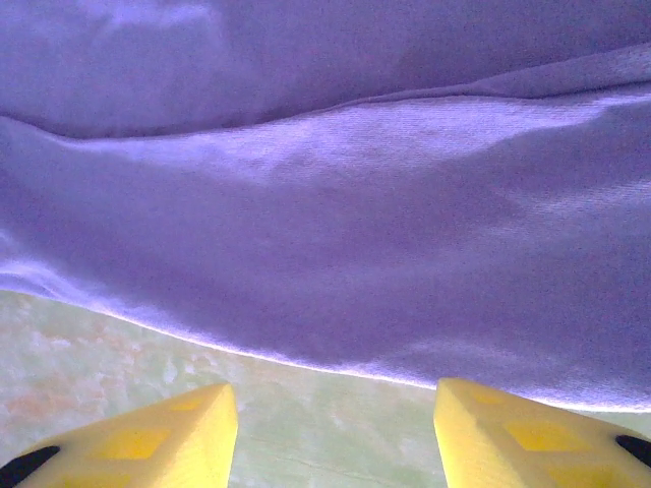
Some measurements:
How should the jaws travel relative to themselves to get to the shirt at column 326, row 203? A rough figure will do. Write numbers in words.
left zero centimetres, up three centimetres and forward seven centimetres
